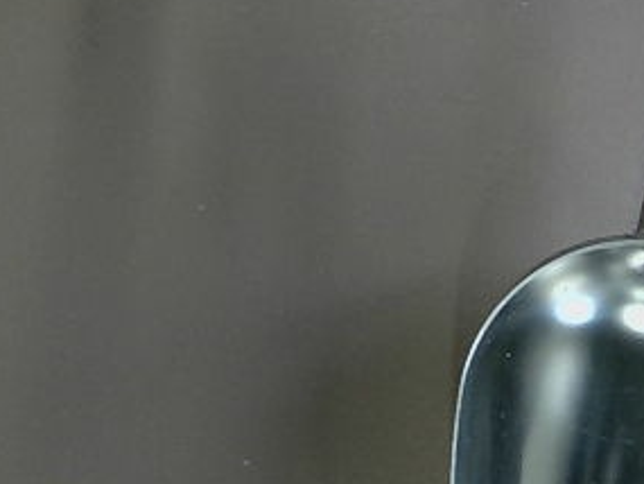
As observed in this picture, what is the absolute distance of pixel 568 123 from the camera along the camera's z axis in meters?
0.319

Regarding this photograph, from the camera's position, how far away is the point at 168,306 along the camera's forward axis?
0.326m

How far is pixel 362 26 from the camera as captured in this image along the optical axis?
0.326m

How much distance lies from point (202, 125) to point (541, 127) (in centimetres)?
10.6

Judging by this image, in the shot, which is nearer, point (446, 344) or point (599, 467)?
point (599, 467)

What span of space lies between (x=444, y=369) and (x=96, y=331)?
106 millimetres

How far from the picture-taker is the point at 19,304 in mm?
329

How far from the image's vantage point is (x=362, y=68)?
0.325 metres

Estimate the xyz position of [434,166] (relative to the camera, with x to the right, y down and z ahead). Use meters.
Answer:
(0.035, -0.023, 0.322)

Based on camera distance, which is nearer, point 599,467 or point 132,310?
point 599,467

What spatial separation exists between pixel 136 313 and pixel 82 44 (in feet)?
0.282

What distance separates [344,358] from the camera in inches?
12.64

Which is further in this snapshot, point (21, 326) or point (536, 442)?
point (21, 326)

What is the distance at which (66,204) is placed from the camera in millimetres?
330

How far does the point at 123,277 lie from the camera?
327 mm

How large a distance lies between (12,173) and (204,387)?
0.089 m

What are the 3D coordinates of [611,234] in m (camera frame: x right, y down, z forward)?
(0.089, -0.002, 0.317)

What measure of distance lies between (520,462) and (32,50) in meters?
0.194

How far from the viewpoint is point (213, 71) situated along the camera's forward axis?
1.077 ft

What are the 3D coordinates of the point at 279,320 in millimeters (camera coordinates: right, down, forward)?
(-13, 23, 323)

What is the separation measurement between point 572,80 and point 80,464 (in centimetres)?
18.9
